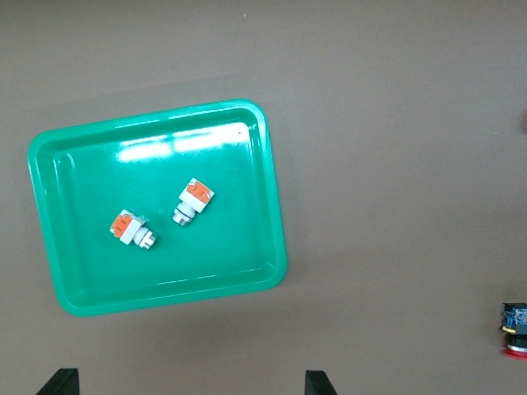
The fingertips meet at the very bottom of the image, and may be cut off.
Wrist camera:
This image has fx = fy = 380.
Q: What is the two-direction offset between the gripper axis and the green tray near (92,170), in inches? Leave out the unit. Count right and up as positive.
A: -6.7, 4.7
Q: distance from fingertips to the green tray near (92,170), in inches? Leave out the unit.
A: 17.7
